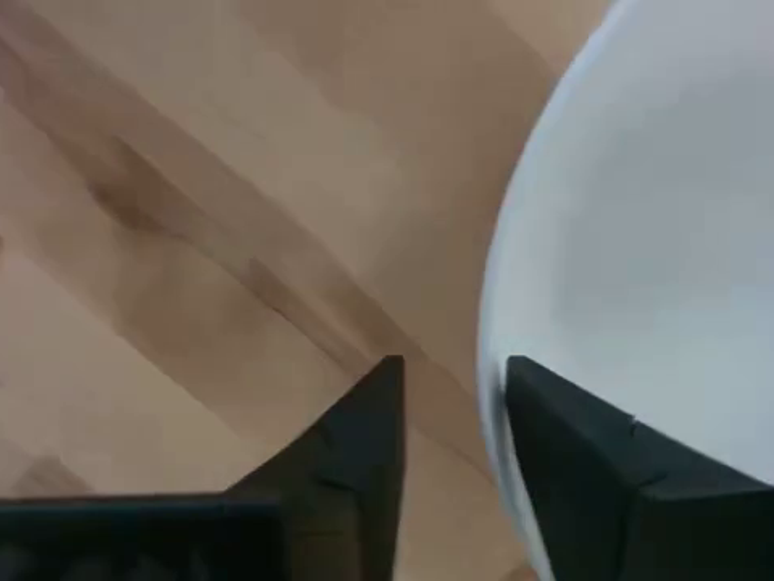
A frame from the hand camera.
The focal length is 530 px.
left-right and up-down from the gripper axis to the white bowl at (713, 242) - 7 centimetres right, then 2 centimetres up
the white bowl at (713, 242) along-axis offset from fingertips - 4 centimetres
